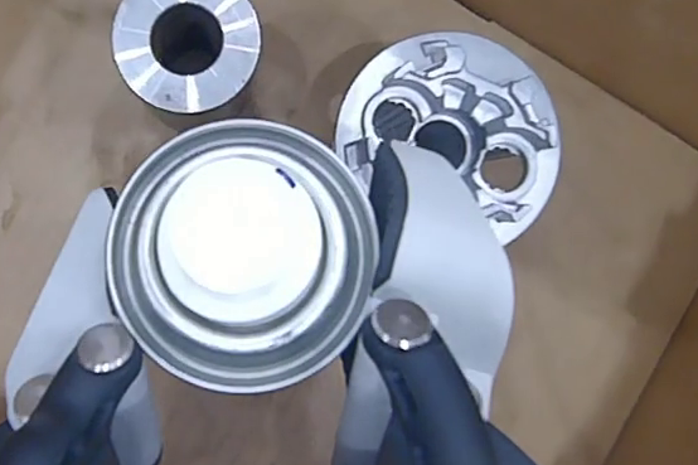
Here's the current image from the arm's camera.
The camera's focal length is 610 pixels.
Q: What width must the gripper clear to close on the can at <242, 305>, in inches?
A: 1.5 inches
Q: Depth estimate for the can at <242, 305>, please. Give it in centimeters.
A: 9.1 centimeters
